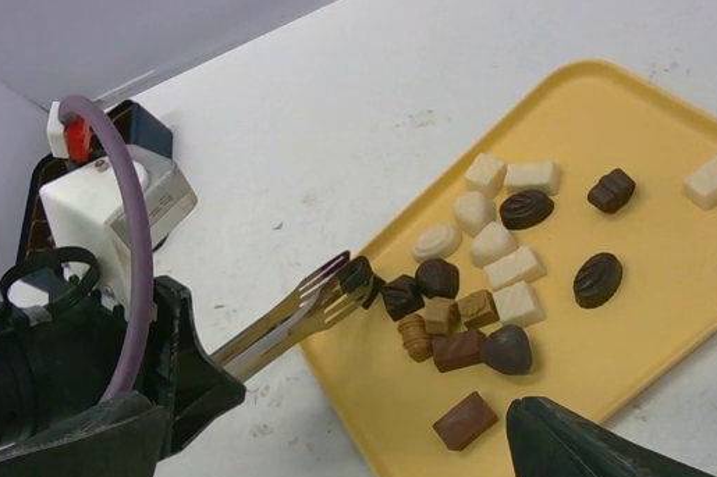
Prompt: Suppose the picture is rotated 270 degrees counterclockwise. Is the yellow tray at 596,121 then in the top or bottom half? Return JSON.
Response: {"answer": "bottom"}

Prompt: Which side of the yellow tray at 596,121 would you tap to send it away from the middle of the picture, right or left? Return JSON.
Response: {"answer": "left"}

